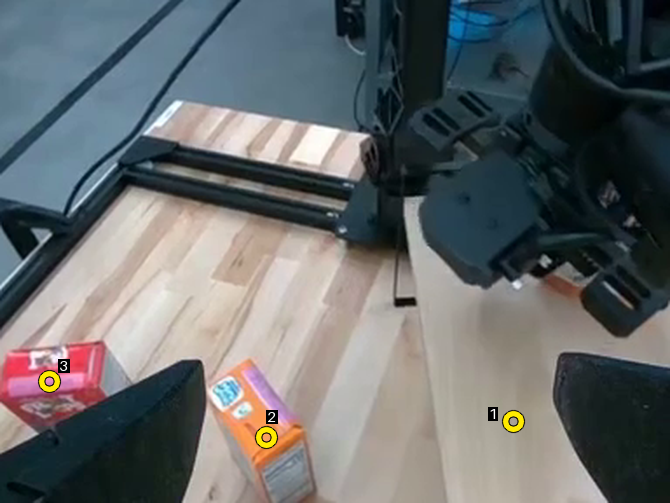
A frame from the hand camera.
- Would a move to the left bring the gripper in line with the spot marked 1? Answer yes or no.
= no
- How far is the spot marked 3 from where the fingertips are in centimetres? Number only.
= 37.3
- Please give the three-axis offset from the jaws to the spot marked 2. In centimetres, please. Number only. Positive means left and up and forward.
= (+5.1, -16.9, +22.3)
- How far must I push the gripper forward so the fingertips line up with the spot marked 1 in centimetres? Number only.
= 20.3
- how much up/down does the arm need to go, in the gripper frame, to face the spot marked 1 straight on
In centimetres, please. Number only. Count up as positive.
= -14.4
